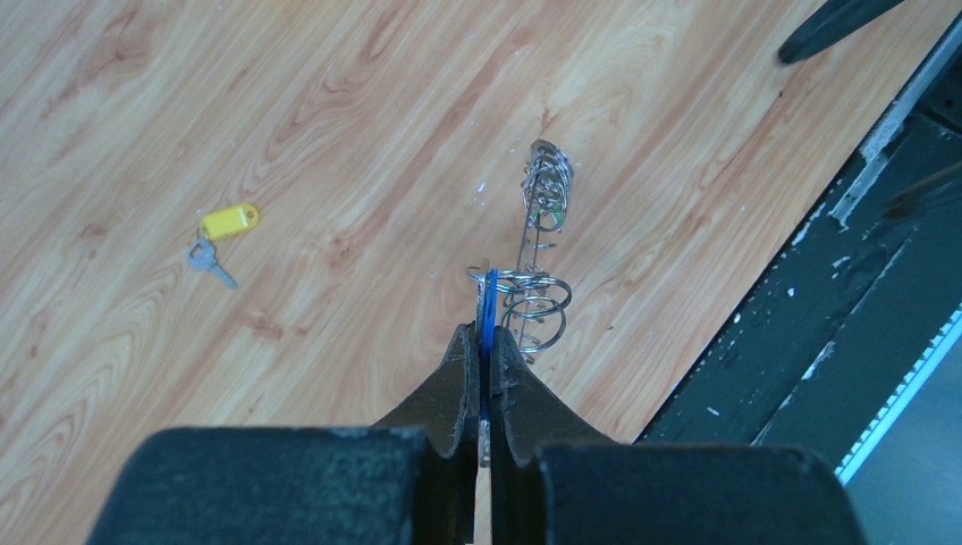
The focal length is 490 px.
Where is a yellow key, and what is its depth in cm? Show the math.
Position in the image: (228, 221)
Edge pixels: (200, 230), (257, 213)
Size in the image = sqrt((257 - 200)**2 + (230 - 213)**2) = 59 px
True size ~ 4.9 cm
Distance from the camera = focal length * true size / size in the image = 490 * 4.9 / 59 = 40.7 cm
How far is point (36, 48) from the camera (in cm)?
44.4
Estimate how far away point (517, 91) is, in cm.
39.8
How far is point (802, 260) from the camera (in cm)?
36.5
